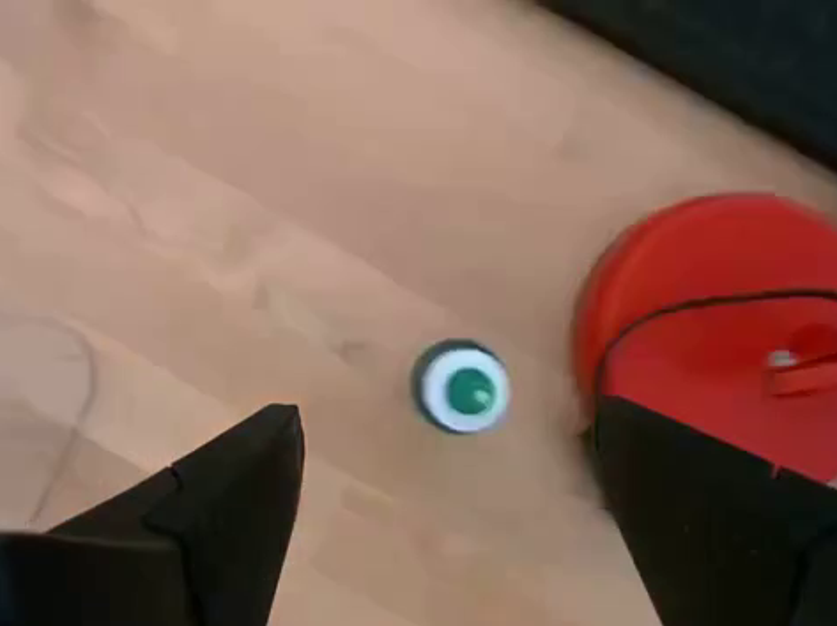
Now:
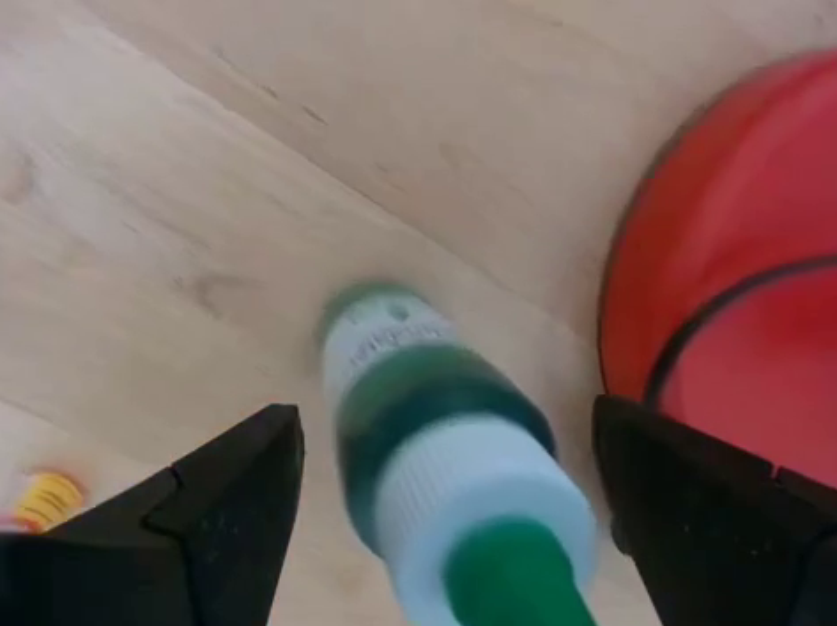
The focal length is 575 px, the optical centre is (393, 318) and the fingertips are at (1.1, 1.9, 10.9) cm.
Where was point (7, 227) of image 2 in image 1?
[254, 322]
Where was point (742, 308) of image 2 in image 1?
[641, 334]
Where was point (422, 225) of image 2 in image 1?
[463, 315]
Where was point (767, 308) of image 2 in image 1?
[659, 334]
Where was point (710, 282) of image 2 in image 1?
[621, 322]
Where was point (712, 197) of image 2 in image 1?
[616, 277]
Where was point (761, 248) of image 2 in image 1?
[650, 302]
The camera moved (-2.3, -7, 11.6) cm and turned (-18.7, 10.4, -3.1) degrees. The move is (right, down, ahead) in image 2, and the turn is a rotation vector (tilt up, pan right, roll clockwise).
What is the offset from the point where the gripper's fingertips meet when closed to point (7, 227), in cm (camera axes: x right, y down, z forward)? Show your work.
Same point in image 1: (254, 322)
Lens distortion: small
With the camera's turn undone = (254, 322) rotated by (18.7, -10.4, 3.1) degrees = (130, 109)
Shift in x = 130 − 7 = 123 px
Pixels from centre = 130 − 393 = -263 px
Depth = (focal length × move right − pixels from centre × move ahead) ÷ shift = (575 × (-2.3) − (-263) × 11.6) ÷ 123 = (-1322.5 − (-3050.8)) ÷ 123 = 1728.3 ÷ 123 = 14.1 cm
Right of the camera ≈ -9.6 cm
Down from the camera ≈ -2.3 cm
Offset = (right, down, depth) − fingertips = (-9.6, -2.3, 14.1) − (1.1, 1.9, 10.9) = (-10.7, -4.2, 3.2) cm
Between the fingers? no
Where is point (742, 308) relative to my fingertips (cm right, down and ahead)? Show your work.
Same point in image 1: (641, 334)
Lens distortion: small
With the camera's turn undone = (641, 334) rotated by (18.7, -10.4, 3.1) degrees = (536, 156)
Shift in x = 536 − 742 = -206 px
Pixels from centre = 536 − 393 = 143 px
Depth = (focal length × move right − pixels from centre × move ahead) ÷ shift = (575 × (-2.3) − 143 × 11.6) ÷ (-206) = (-1322.5 − 1658.8) ÷ (-206) = -2981.3 ÷ (-206) = 14.5 cm
Right of the camera = (x − centre x) × depth ÷ focal length = (742 − 393) × 14.5 ÷ 575 = 8.8 cm
Down from the camera = (y − centre y) × depth ÷ focal length = (308 − 318) × 14.5 ÷ 575 = -0.3 cm
Offset = (right, down, depth) − fingertips = (8.8, -0.3, 14.5) − (1.1, 1.9, 10.9) = (7.7, -2.2, 3.6) cm
Between the fingers? no
